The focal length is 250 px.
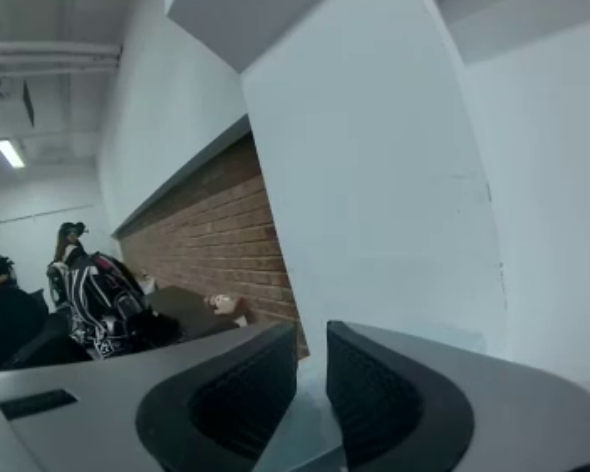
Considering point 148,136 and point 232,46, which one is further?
point 148,136

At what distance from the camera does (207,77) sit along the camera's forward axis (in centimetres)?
70.1

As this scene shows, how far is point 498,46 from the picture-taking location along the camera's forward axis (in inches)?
11.03

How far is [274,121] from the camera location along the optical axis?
46.6cm

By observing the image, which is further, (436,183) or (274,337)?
(436,183)

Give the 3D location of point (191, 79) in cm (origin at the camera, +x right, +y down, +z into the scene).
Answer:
(-38.4, -54.8, 77.5)

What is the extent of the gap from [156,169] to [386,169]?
1.291 meters

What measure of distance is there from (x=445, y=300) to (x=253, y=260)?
0.791 meters

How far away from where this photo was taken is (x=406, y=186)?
1.033 ft

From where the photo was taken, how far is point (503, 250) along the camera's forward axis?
0.251 m

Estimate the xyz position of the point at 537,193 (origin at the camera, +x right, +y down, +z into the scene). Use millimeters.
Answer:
(412, -58, 319)

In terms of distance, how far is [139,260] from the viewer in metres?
2.973

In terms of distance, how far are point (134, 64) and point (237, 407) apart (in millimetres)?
1991

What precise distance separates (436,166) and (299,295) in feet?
1.264

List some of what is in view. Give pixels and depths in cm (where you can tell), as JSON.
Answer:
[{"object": "pouch", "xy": [287, 452]}, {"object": "brick wall", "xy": [212, 216], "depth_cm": 119.3}]

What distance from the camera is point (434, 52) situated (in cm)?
23.0

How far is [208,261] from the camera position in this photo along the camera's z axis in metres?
1.358

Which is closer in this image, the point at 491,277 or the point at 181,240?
the point at 491,277
